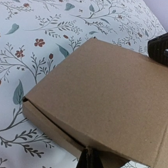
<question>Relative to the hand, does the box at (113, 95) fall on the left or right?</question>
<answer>right</answer>
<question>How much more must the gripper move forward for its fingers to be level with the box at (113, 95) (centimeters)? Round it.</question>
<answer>2cm</answer>
